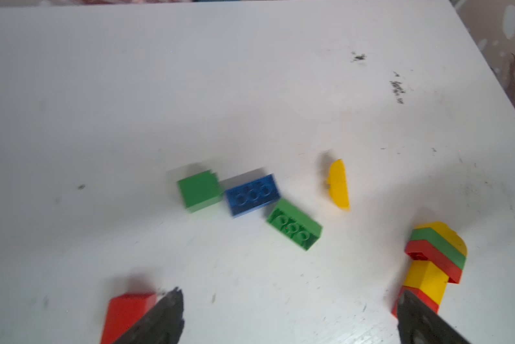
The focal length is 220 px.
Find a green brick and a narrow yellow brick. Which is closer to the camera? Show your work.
Green brick: at (200, 188), depth ~ 24.7 cm
Narrow yellow brick: at (426, 277), depth ~ 28.1 cm
Depths: 24.7 < 28.1
Answer: green brick
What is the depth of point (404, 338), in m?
0.091
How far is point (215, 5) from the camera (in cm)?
36.8
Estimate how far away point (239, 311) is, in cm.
24.9
